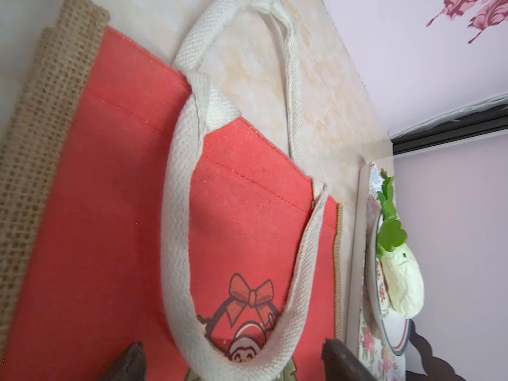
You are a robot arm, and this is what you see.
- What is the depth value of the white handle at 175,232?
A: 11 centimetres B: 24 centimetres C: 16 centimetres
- A
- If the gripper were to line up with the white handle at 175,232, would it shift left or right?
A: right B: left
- B
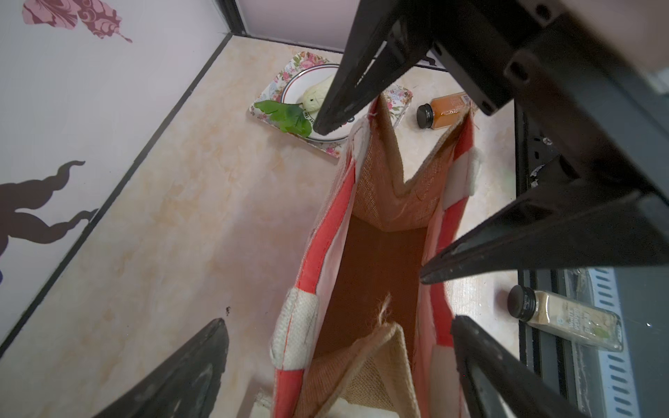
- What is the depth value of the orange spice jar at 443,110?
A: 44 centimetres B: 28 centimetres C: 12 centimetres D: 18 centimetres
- A
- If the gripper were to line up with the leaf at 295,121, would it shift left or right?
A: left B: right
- A
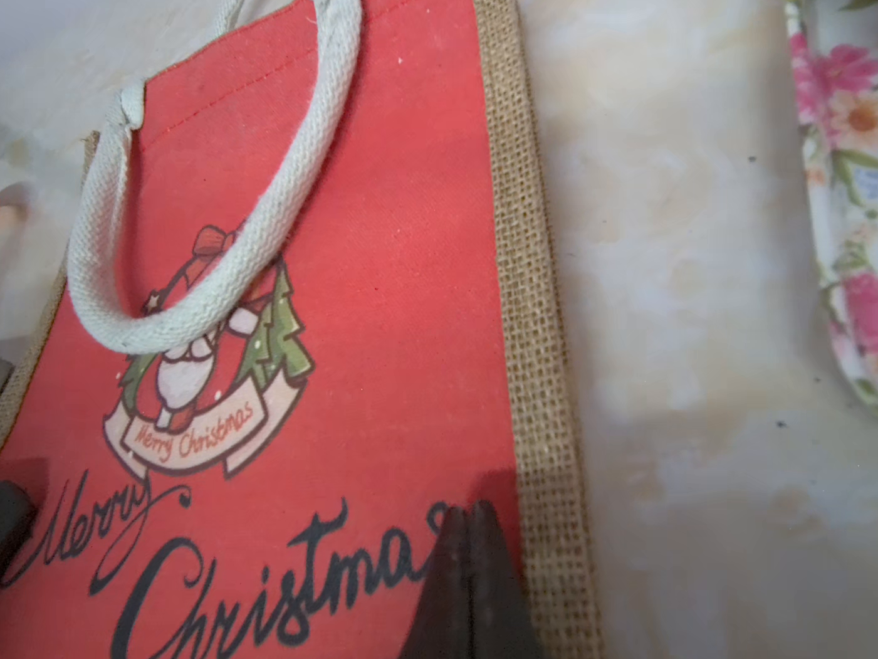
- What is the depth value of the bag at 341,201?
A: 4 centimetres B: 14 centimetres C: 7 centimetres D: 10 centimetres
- B
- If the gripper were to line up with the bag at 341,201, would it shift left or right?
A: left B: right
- A
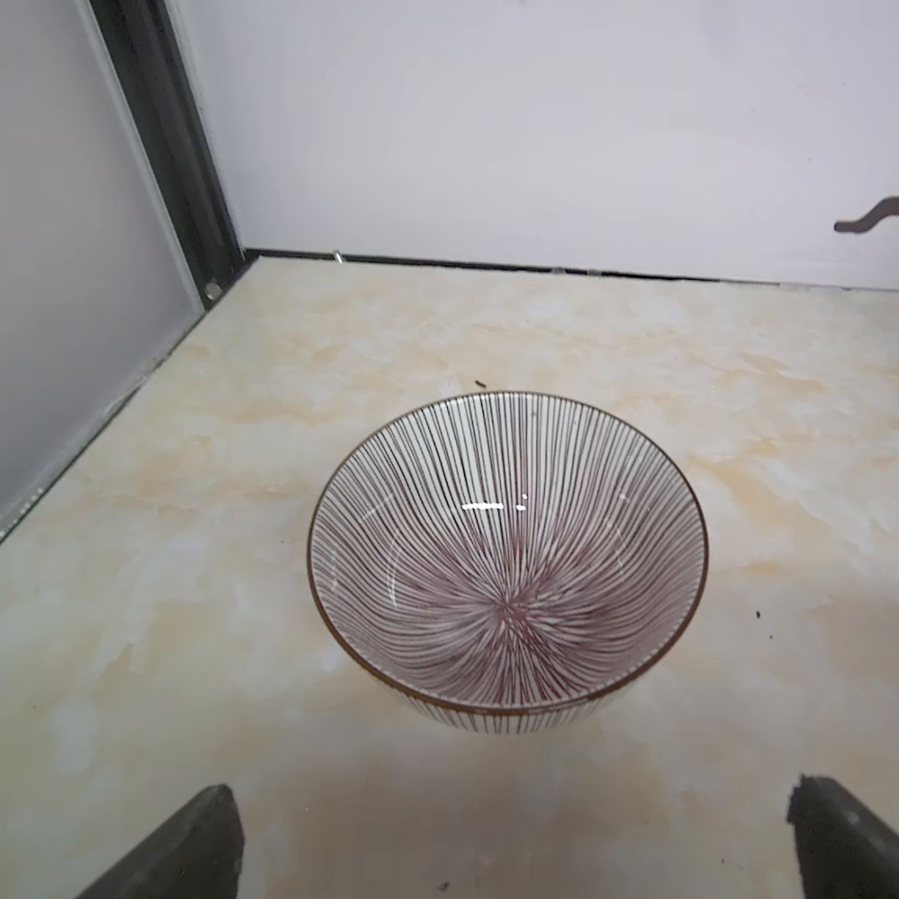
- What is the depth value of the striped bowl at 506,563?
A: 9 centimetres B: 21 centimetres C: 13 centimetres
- B
